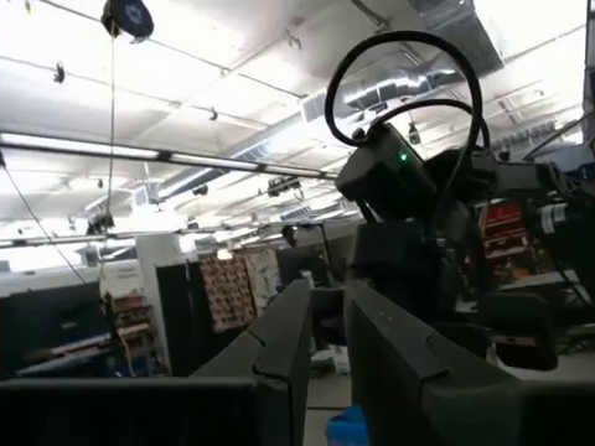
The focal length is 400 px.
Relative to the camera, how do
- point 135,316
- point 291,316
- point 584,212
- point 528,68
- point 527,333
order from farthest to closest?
1. point 135,316
2. point 528,68
3. point 584,212
4. point 527,333
5. point 291,316

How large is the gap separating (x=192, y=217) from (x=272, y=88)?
2.351m

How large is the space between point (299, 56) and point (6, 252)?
12.534 feet

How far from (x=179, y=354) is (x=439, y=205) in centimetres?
526.9

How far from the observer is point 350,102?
3.727m

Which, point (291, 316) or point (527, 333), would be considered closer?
point (291, 316)

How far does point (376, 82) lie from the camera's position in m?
3.643

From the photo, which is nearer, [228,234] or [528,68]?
[528,68]

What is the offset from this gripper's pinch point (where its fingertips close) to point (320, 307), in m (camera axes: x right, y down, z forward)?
(0.011, 0.051, 0.226)

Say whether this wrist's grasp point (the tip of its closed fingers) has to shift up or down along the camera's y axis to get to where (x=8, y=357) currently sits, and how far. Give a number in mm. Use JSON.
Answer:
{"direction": "down", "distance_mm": 902}

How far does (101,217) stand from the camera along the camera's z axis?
5.053m

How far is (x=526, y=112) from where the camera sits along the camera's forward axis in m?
4.906

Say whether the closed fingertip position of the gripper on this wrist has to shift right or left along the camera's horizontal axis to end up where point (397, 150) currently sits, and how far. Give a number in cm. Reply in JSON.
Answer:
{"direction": "right", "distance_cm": 7.1}

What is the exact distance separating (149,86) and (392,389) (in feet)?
12.252

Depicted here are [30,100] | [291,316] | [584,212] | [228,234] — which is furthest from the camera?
[228,234]

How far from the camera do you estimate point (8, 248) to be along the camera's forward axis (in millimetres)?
4421

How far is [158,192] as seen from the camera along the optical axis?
512.5 cm

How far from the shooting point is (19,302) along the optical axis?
2812 millimetres

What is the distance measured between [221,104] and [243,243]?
6.853 feet

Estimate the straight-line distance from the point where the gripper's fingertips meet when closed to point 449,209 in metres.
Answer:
0.267

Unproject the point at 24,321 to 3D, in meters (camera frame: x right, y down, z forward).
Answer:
(-1.936, 0.697, 2.778)

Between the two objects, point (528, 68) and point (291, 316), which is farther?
point (528, 68)

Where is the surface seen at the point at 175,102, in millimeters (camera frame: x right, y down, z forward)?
(-1128, -1115, 3685)

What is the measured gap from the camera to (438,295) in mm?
281

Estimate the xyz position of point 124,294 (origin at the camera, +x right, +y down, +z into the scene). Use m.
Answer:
(-2.134, 0.878, 4.893)

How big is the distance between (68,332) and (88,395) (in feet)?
11.168

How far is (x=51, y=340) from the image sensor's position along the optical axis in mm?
2826
